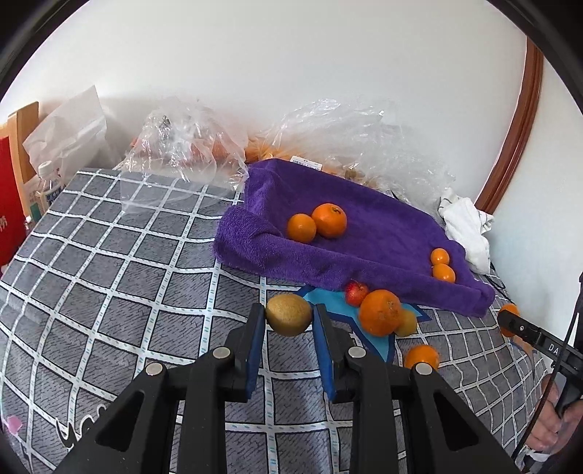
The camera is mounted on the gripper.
### Which is it in the photo: is the purple towel at (385, 247) to the left or to the right of the kiwi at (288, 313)?
right

### As the frame is displayed, does the kiwi sit down or up from the small orange at (328, 216)?
down

### To get the small orange at (328, 216) over to the kiwi, would it have to move closer to the camera or farther from the camera?
closer

### is the kiwi too wide for a gripper opening of 0.044 meters?
no

### For the purple towel at (385, 247) to reach the location of the small orange at (328, 216), what distances along the camera's left/right, up/down and forward/back are needed? Use metres.
0.092 left; 0.034 up; 0.049 back

